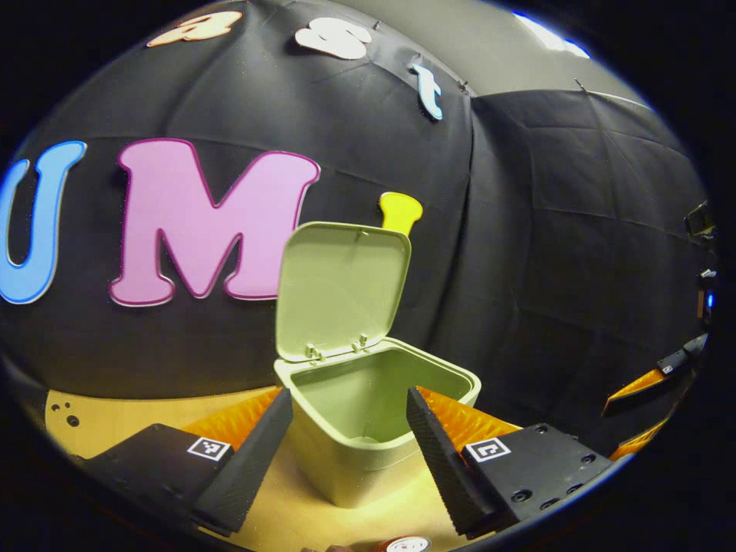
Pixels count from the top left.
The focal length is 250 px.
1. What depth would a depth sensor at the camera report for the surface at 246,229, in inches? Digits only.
15
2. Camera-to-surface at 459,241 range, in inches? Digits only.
35
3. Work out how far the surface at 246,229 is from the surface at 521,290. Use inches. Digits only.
34
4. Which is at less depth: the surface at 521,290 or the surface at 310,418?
surface at 310,418
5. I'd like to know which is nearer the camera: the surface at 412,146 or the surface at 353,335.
surface at 353,335
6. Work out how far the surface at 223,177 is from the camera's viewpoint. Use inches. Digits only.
12
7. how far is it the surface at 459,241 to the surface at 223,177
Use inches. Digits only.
32
